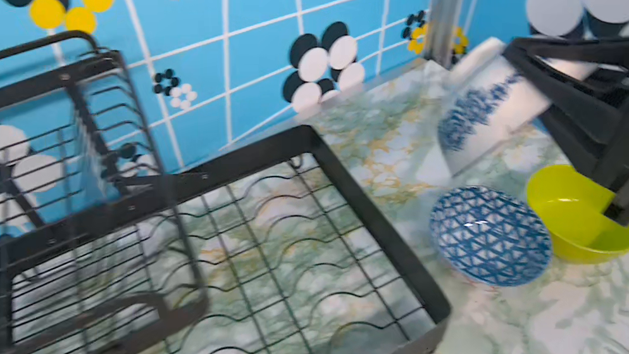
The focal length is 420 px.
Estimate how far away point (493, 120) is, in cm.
23.4
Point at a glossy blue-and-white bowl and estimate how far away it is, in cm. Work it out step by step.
Position in the image: (489, 233)
Opposite edges: (472, 278), (508, 195)
Size in pixels = √((508 - 472)² + (278 - 195)²) = 90 px
Actual size ≈ 9.5 cm
Distance = focal length · actual size / size in pixels = 420 · 9.5 / 90 = 44.3 cm
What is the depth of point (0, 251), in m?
0.502
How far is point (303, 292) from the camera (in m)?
0.475
